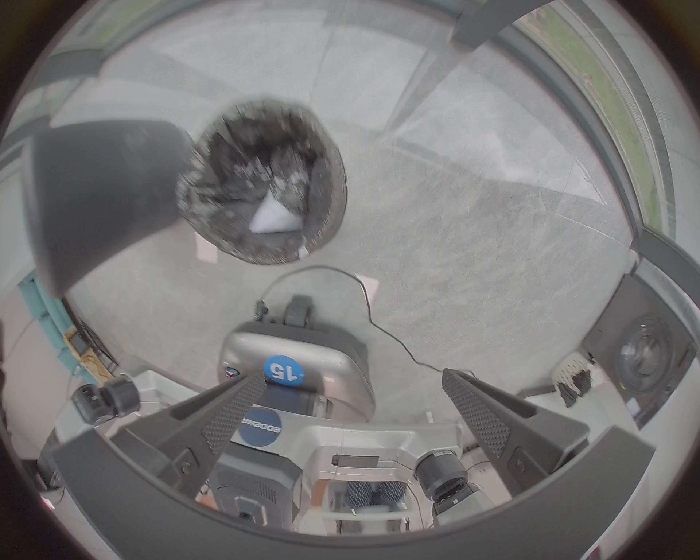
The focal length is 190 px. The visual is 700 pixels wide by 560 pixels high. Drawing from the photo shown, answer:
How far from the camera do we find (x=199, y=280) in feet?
1.911

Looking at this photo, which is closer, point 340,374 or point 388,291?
point 340,374

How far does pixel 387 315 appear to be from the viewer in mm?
631

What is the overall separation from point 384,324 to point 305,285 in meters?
0.302

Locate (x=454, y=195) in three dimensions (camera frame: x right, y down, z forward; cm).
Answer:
(27.8, -22.5, 43.2)

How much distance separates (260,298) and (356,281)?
335 mm

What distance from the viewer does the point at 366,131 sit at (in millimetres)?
367

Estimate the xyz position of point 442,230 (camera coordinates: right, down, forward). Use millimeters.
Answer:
(259, -140, 483)

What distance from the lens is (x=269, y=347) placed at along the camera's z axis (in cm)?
39.6

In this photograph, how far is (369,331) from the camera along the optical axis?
2.191 feet

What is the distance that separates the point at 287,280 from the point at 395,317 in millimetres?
381

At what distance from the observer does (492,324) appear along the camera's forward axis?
0.655m

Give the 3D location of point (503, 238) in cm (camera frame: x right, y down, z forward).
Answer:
(48.3, -13.2, 48.2)

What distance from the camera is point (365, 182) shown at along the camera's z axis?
1.413 feet

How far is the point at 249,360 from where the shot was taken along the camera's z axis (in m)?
0.397

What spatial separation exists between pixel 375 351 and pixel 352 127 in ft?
2.401

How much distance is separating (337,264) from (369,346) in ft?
1.181

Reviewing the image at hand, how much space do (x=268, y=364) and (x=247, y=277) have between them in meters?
0.306

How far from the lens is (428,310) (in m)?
0.620

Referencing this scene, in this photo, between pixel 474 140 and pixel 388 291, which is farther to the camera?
pixel 388 291

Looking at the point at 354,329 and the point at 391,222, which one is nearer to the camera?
the point at 391,222
